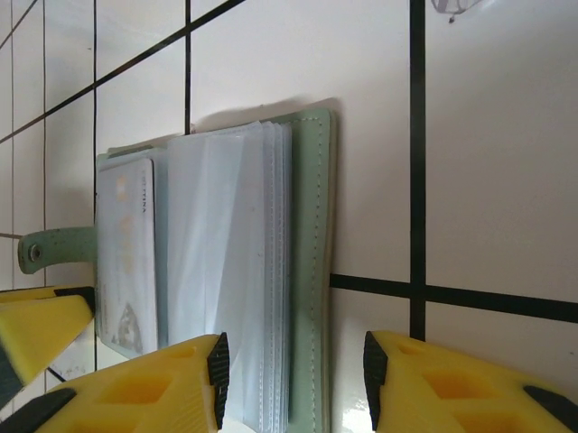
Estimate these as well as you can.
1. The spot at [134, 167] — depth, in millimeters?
The spot at [134, 167] sits 173 mm from the camera.
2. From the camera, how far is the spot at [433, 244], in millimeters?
From where the picture was taken, the spot at [433, 244] is about 86 mm away.
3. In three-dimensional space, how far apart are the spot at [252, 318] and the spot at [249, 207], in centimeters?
From the spot at [252, 318] to the spot at [249, 207] it is 3.7 cm.
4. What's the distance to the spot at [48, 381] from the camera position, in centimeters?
In camera coordinates, the spot at [48, 381] has a depth of 27.9 cm.
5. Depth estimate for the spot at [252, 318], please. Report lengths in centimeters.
The spot at [252, 318] appears at a camera distance of 11.9 cm.
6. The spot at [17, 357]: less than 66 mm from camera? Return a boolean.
False
